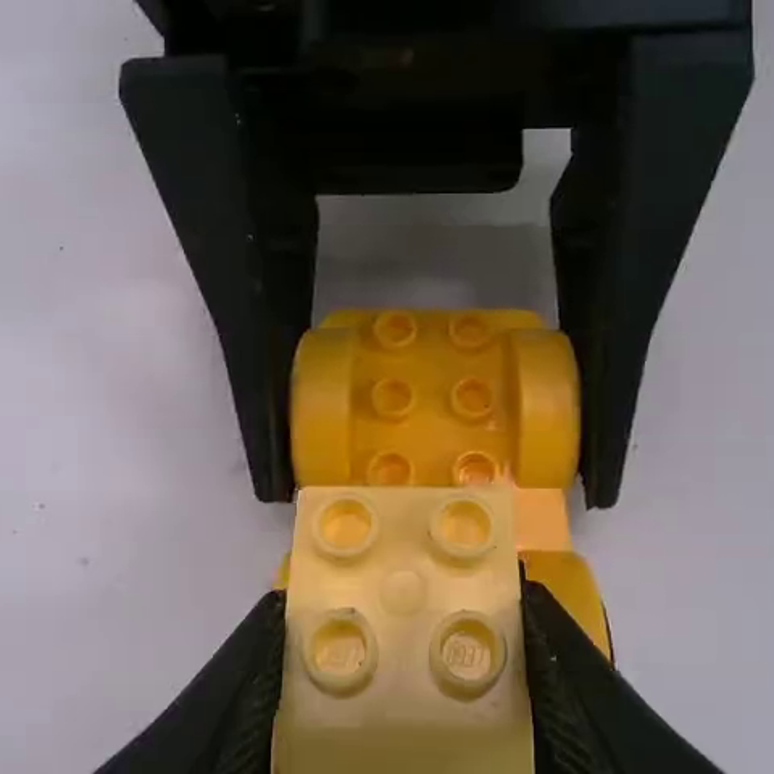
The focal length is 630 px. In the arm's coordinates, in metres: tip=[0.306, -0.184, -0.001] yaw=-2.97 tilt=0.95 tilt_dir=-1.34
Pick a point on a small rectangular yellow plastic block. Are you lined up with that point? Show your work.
Small rectangular yellow plastic block: at (403, 665)
Going straight down, the gripper lands at: (404, 621)
Offset right in the image ≈ 0.001 m
Offset up in the image ≈ -0.007 m
Image right, in the arm's axes = (cos(yaw), sin(yaw)) = (cos(-2.97), sin(-2.97)) = (-0.985, -0.171)
Image up, in the arm's axes = (-sin(yaw), cos(yaw)) = (0.171, -0.985)
Move = offset right × image right + offset up × image up = 0.001 × (-0.985, -0.171) + (-0.007) × (0.171, -0.985) = (-0.002, 0.007) m
Target = tip + move = (0.306, -0.184) + (-0.002, 0.007) = (0.304, -0.177) m
Length of the move = √((-0.002)² + 0.007²) = 0.007 m
Lined up (within 0.02 m)? 0.007 < 0.02, so yes
